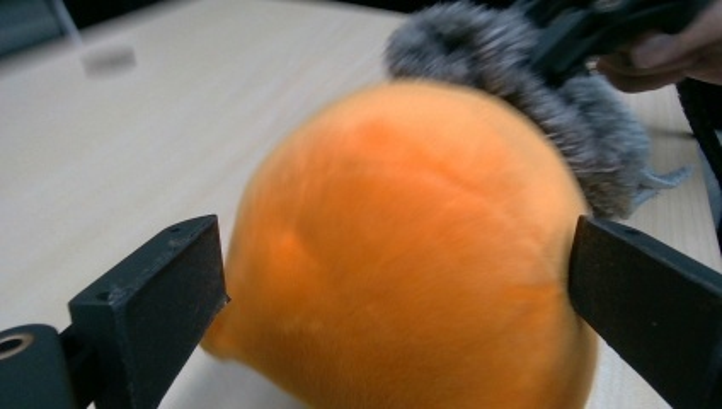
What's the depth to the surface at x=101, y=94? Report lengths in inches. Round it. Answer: About 13 in
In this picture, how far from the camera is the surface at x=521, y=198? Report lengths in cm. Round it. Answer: About 8 cm
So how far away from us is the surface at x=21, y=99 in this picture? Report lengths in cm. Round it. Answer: About 33 cm
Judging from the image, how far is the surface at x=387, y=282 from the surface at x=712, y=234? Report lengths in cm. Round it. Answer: About 23 cm
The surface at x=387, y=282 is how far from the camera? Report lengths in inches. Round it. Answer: About 3 in
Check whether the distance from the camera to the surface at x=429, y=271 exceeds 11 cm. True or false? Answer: False
